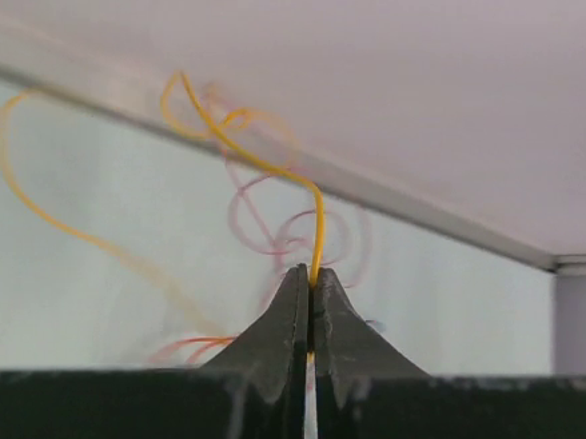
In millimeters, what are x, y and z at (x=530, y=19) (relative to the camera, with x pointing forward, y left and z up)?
(232, -109, 92)

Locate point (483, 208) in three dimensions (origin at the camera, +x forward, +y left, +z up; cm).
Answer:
(53.8, -20.0, 1.1)

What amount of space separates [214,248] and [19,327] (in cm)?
12.0

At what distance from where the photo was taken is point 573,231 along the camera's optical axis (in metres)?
0.60

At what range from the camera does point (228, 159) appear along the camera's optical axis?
1.175ft

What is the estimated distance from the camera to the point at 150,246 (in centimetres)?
31.0

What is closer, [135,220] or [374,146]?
[135,220]

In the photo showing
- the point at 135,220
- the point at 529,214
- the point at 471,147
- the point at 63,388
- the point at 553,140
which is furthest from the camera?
the point at 529,214

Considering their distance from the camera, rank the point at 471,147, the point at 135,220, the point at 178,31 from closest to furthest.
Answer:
the point at 178,31 → the point at 135,220 → the point at 471,147

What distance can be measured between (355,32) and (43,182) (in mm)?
177

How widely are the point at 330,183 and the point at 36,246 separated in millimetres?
227

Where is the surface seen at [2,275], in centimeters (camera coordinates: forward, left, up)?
(25.8, 14.1, -2.7)

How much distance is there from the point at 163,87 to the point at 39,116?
79 mm

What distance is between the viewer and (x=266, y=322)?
0.343 ft

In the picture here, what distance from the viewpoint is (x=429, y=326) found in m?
0.49

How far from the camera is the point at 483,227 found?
0.59m

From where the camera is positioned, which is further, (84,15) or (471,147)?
(471,147)

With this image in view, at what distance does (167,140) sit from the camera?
327 mm

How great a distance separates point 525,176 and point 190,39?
0.30 meters

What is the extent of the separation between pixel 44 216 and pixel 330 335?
224mm

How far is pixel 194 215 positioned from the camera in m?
0.33

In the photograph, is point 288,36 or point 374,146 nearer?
point 288,36

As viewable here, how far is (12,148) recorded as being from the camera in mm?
267
